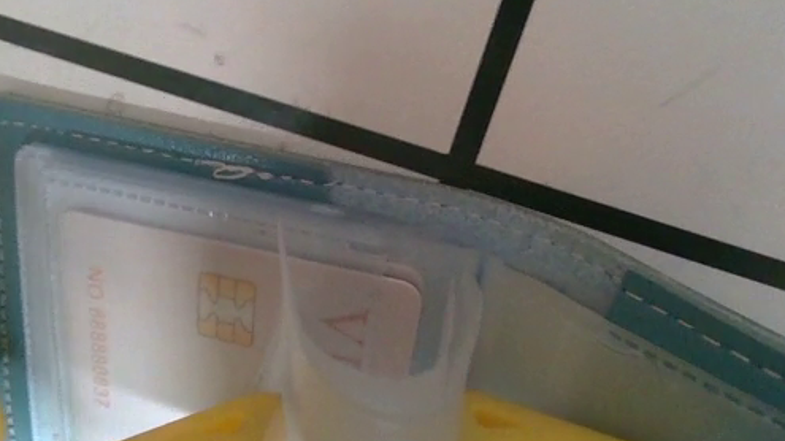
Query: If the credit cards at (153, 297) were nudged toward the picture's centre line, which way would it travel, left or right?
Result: right
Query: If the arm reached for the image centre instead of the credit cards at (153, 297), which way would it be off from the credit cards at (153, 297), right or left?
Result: right
